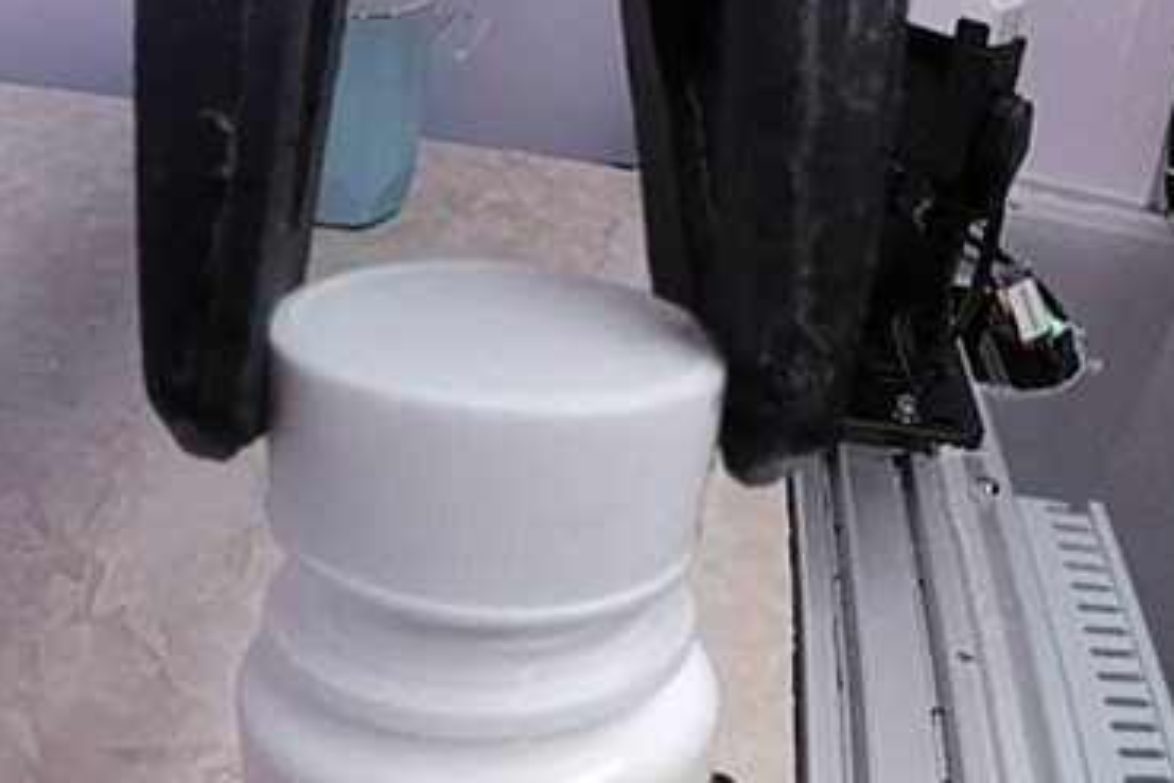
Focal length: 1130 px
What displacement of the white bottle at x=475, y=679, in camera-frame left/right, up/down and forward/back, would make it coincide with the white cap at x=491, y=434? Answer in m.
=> Right: 0.001 meters, up: 0.014 meters and back: 0.003 meters.
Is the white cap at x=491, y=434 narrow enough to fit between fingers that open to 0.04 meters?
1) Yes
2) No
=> 1) Yes
